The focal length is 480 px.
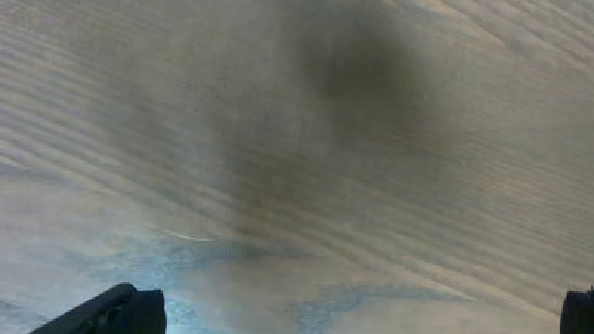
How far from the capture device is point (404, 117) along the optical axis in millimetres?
315

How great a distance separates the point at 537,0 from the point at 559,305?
22.8 cm

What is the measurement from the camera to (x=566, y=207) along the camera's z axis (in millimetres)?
313

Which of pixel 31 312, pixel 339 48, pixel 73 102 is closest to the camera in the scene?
pixel 31 312

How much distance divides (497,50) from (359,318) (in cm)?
21.2

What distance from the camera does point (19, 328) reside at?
270mm

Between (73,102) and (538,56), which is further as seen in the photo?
(538,56)

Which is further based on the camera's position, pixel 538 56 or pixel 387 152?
pixel 538 56

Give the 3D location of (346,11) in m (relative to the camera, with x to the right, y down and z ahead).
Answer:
(0.035, -0.108, 0.327)

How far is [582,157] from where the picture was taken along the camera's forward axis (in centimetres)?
32.3

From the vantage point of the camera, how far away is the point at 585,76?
0.34 meters

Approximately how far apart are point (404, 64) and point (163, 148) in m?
0.17

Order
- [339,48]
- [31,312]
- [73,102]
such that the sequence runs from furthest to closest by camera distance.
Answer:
[339,48] > [73,102] > [31,312]

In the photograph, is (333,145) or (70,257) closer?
(70,257)

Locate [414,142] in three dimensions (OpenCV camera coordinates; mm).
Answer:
(79, -16, 312)

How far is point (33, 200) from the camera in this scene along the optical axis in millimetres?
283

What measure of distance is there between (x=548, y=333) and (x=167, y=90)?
285mm

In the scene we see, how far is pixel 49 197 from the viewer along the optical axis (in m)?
0.28

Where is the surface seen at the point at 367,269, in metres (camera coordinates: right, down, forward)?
(0.043, 0.062, 0.292)

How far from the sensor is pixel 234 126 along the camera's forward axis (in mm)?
303

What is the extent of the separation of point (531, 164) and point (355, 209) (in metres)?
0.13

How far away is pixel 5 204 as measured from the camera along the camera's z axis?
0.924 feet

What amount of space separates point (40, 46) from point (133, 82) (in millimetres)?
56
